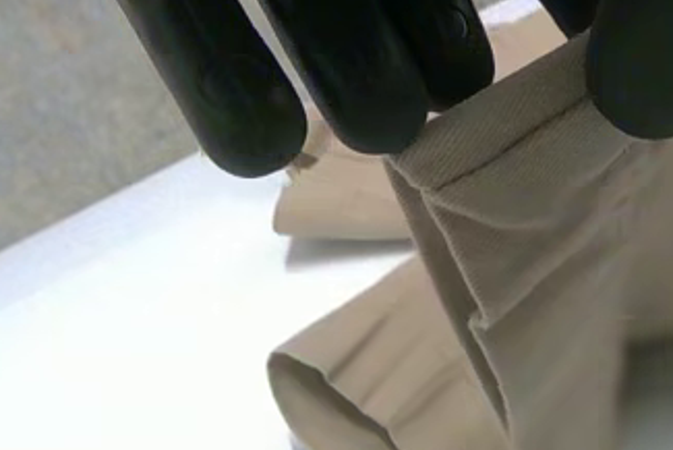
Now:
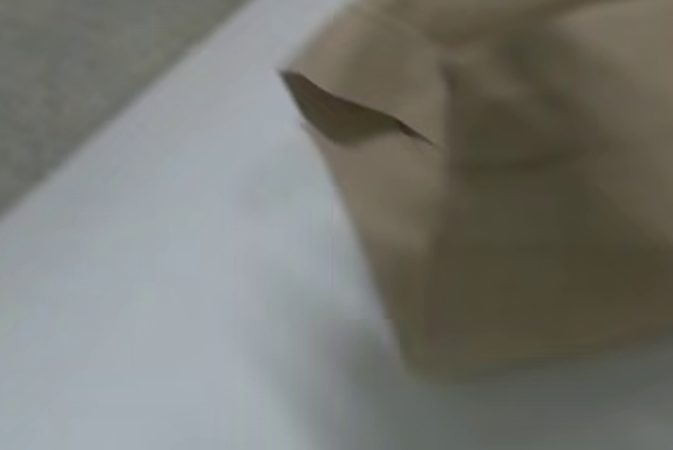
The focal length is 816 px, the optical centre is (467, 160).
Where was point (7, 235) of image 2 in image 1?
[174, 178]
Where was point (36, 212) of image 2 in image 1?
[198, 168]
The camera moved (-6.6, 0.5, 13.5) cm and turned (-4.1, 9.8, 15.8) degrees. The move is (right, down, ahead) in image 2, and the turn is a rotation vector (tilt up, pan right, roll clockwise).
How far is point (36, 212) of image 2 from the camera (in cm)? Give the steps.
In image 1: (198, 168)
Lens distortion: small
Corrected for the turn = (198, 168) rotated by (4.1, -9.8, -15.8) degrees = (40, 207)
Shift in y = 207 - 212 = -5 px, too small to triangulate
Estimated depth ~ 52.7 cm
